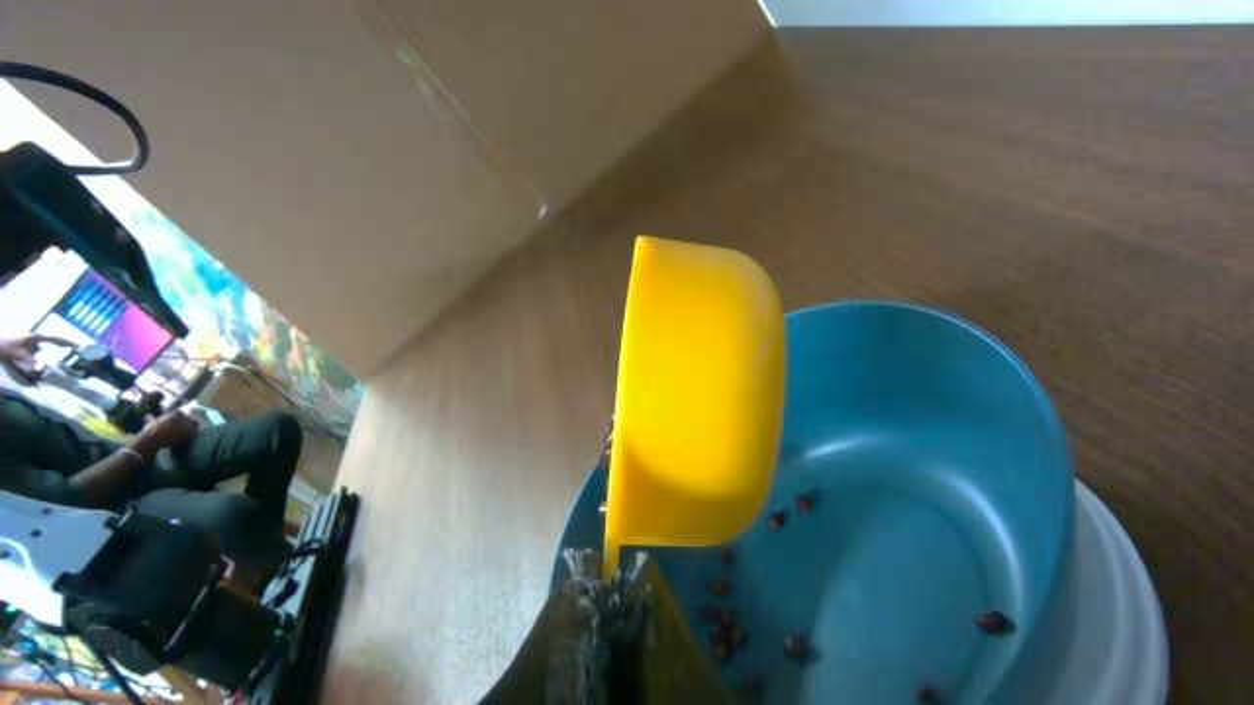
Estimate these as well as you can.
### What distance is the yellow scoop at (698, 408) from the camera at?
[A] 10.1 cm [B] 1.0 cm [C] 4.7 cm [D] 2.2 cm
A

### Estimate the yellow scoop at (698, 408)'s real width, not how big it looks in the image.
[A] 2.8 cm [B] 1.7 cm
A

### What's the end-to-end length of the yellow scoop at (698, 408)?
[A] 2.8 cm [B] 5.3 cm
B

